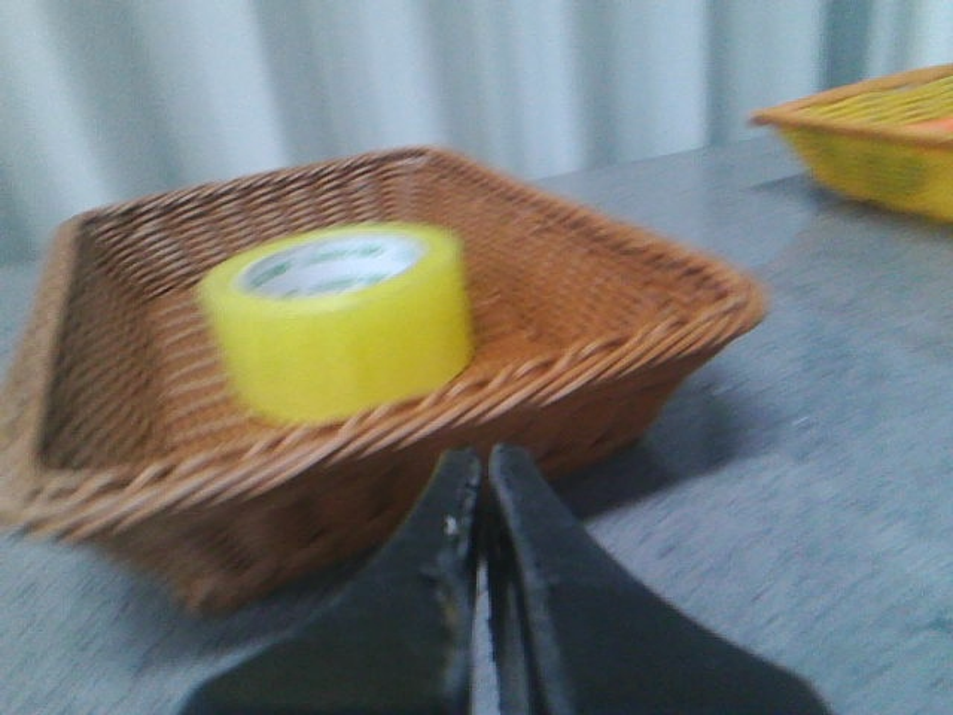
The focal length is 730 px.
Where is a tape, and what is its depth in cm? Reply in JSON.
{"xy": [343, 321], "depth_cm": 27.5}
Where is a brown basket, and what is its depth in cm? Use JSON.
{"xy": [124, 435], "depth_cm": 26.7}
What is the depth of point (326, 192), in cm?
47.9
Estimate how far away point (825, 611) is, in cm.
20.3
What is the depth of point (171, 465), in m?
0.18
